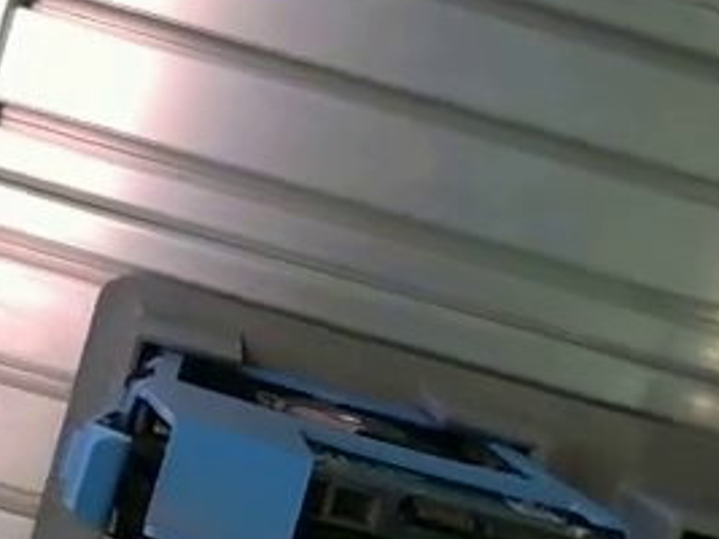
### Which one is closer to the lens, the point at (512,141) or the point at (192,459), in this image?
The point at (192,459).

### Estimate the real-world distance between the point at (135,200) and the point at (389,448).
14.2 cm.

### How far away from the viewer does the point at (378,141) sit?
34.8 cm.

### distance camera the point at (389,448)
23.8 cm.

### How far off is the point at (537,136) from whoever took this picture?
35.4 cm.

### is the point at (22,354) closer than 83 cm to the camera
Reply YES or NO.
YES.

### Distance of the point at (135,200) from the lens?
34.0 cm.

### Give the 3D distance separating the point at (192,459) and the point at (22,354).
16.9 cm.

